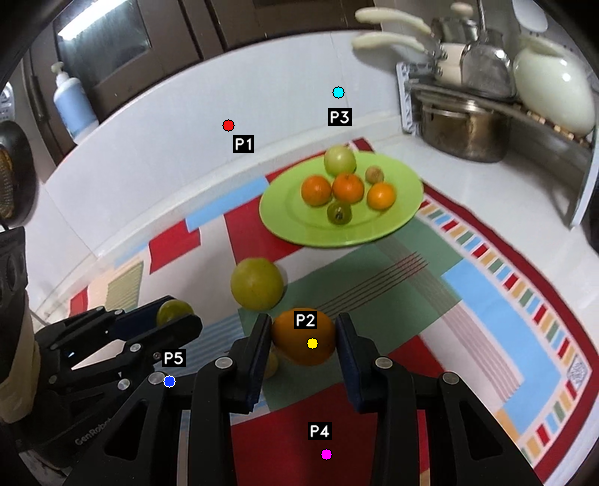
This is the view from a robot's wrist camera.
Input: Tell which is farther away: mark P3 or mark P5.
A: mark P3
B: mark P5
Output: A
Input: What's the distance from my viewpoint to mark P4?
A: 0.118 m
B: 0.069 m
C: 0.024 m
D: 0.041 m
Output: A
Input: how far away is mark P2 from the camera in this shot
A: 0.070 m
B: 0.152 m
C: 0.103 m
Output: C
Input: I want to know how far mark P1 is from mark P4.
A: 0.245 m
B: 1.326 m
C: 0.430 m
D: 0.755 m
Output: C
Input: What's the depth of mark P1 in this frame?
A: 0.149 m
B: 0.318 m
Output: B
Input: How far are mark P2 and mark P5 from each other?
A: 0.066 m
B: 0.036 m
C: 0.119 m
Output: A
